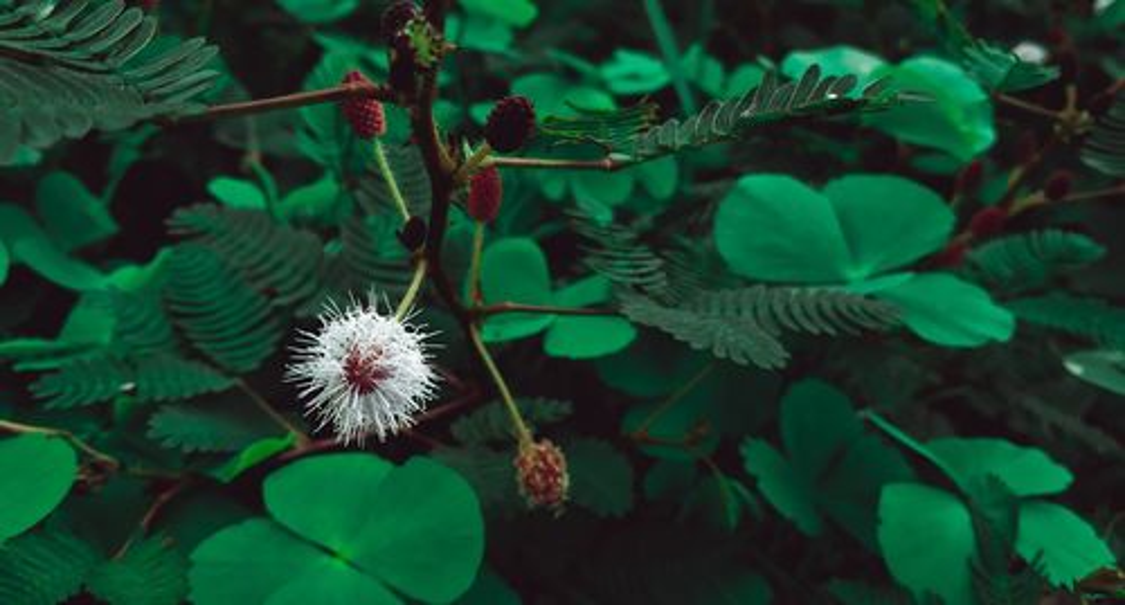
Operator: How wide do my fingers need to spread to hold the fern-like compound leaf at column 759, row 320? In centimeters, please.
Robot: 1.1 cm
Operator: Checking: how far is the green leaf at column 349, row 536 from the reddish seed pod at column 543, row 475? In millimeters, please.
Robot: 27 mm
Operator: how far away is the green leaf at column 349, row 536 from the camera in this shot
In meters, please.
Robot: 0.220 m
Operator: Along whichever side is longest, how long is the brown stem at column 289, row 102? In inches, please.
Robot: 1.0 in
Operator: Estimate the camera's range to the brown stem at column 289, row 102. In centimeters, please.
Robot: 18.2 cm
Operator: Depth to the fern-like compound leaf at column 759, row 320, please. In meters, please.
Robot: 0.229 m
